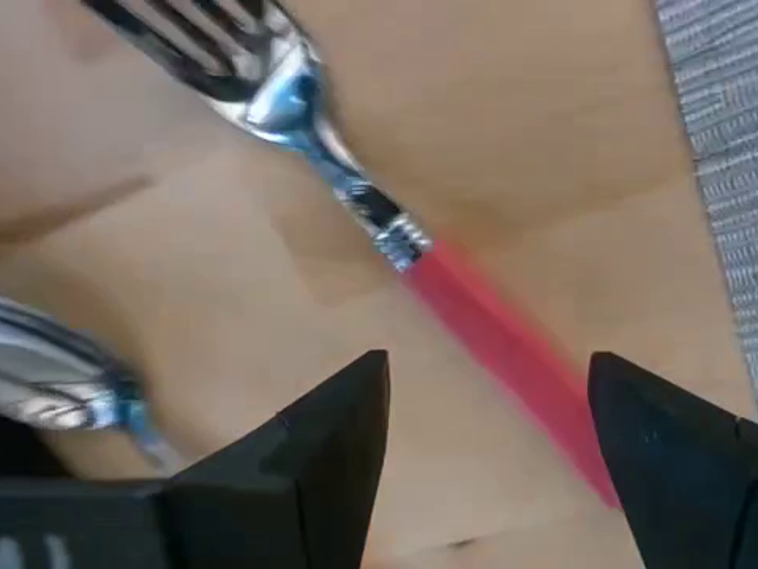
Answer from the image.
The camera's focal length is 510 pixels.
Distance of the metal spoon seen at 37,372 from the lens?
Answer:
About 15.5 cm
How far away along the pointing direction is the red handle seen at 485,342 from the gripper fingertips?
Answer:
About 3.7 cm
How far apart sideways are the gripper tips and the metal spoon seen at 37,372, and in what direction?
Answer:
Left by 13.7 cm
